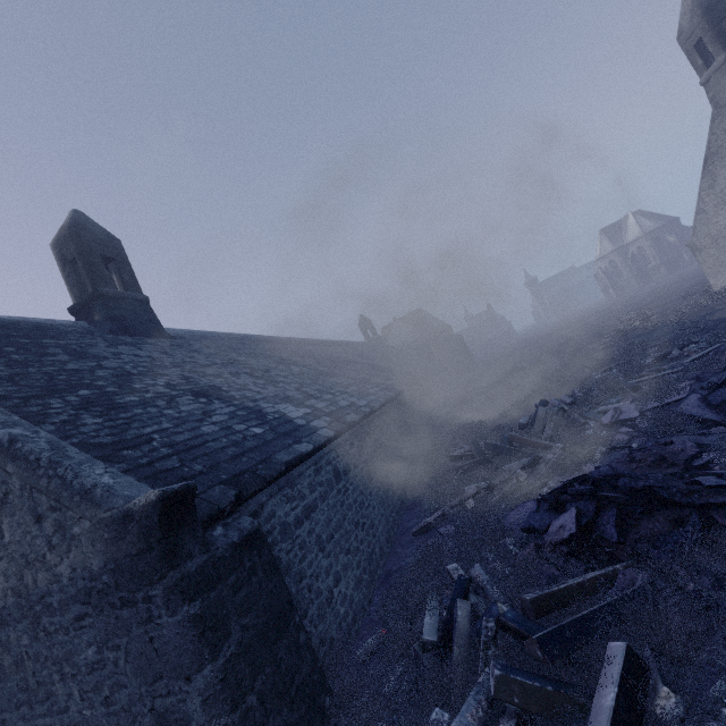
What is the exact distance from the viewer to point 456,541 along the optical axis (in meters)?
6.09

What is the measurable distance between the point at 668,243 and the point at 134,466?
76.9 metres

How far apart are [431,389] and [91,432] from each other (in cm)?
2262

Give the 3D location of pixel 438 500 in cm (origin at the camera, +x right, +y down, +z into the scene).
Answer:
(178, 326, 858)

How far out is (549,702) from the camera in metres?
2.87

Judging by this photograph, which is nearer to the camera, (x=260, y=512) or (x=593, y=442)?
(x=260, y=512)

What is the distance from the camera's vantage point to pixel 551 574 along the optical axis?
14.5 ft

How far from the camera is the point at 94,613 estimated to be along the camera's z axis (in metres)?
3.50

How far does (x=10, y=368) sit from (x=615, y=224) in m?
81.1

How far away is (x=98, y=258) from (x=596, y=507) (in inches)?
570

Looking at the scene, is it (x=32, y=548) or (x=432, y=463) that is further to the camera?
(x=432, y=463)

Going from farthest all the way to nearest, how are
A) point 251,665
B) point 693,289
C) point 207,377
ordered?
point 693,289 > point 207,377 > point 251,665

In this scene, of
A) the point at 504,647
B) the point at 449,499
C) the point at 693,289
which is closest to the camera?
the point at 504,647

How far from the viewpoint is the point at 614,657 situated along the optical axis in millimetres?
2906

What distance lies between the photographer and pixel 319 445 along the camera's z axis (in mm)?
6906

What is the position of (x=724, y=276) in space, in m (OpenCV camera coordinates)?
(20.53, -4.93, 20.62)

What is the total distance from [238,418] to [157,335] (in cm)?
727

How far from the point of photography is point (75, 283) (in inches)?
452

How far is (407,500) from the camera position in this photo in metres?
10.5

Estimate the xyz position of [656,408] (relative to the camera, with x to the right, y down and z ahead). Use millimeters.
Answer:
(6620, 1037, 8195)

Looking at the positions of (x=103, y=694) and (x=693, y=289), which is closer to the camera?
(x=103, y=694)

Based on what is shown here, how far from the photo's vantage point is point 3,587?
155 inches

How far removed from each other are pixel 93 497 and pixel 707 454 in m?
8.28
